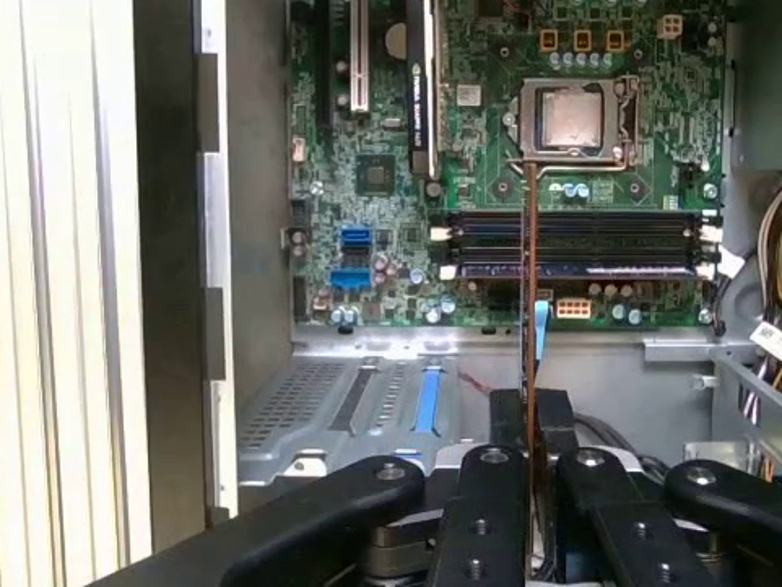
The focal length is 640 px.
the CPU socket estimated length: 7 cm
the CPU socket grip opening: 5 cm
